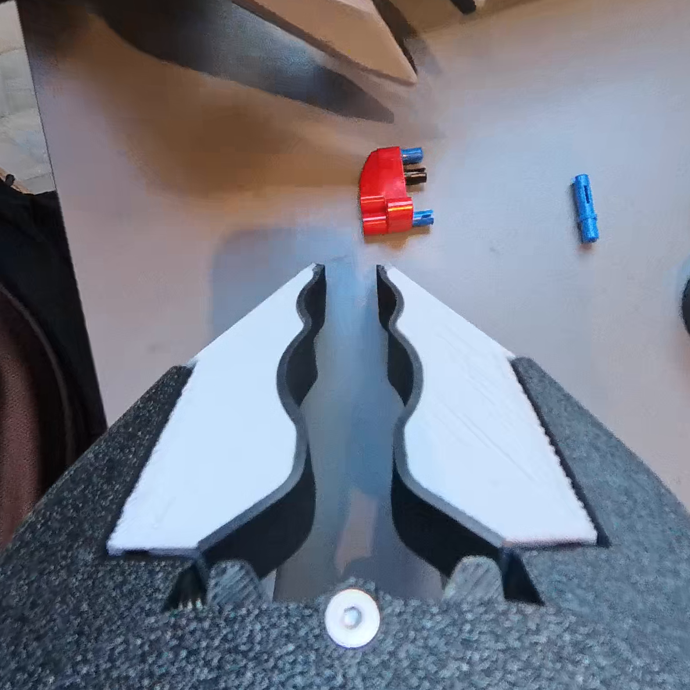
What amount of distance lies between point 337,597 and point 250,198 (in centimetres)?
13.8

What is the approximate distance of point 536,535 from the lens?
66mm

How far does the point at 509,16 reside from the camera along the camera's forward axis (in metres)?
0.174

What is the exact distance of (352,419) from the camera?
0.485ft

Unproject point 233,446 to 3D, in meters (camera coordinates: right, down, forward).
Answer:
(-0.018, 0.016, 0.078)

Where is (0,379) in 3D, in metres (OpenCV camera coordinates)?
(-0.152, 0.014, 0.212)

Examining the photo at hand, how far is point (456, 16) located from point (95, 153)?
0.147 metres

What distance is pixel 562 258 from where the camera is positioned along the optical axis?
0.155 metres

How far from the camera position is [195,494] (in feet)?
0.234

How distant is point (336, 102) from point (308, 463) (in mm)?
142

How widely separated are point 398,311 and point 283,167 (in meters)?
0.083

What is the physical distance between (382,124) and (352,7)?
54 mm

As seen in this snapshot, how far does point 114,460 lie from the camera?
0.251 feet

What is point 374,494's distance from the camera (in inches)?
5.64

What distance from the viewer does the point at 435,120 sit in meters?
0.167

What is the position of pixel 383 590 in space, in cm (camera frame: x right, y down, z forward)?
(1.1, 7.0, 13.9)

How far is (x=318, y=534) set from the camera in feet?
0.465
